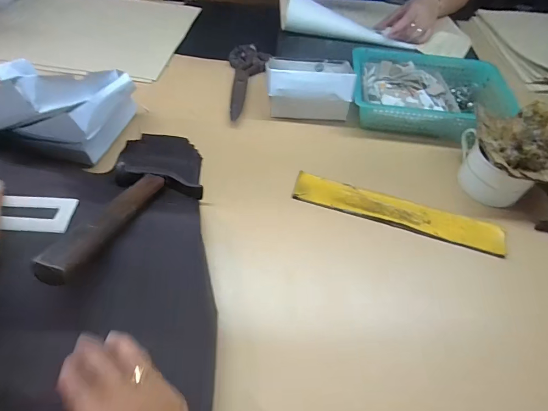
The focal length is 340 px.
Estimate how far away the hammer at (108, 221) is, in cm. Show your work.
Edge pixels: (33, 272), (182, 178)
Physical span across the view ≈ 18.7 cm
Span in pixels = √((182 - 33)² + (272 - 178)²) = 176 px
Depth = focal length · physical span / span in pixels = 340 · 18.7 / 176 = 36.1 cm
